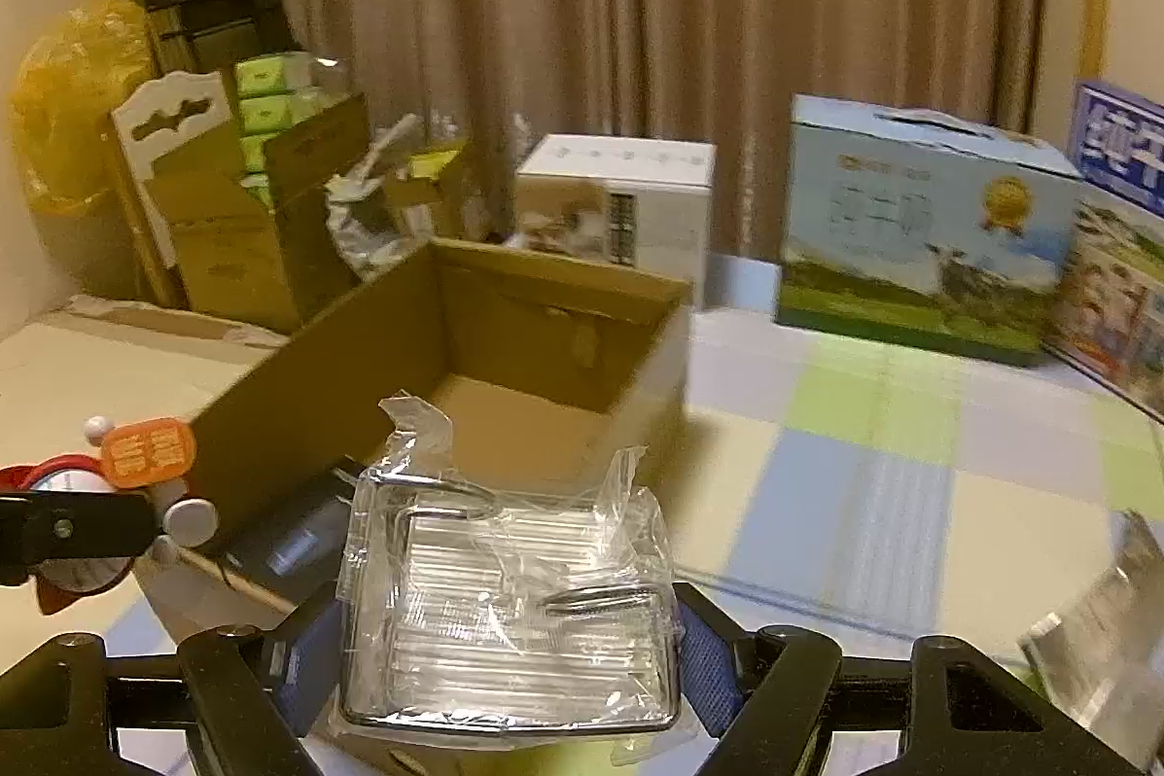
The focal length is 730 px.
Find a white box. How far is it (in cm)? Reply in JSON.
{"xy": [619, 199], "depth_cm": 63.1}
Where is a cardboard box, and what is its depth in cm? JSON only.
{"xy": [928, 230], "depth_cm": 54.0}
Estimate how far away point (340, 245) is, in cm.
121.2
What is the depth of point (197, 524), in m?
0.210
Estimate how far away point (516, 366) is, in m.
0.581
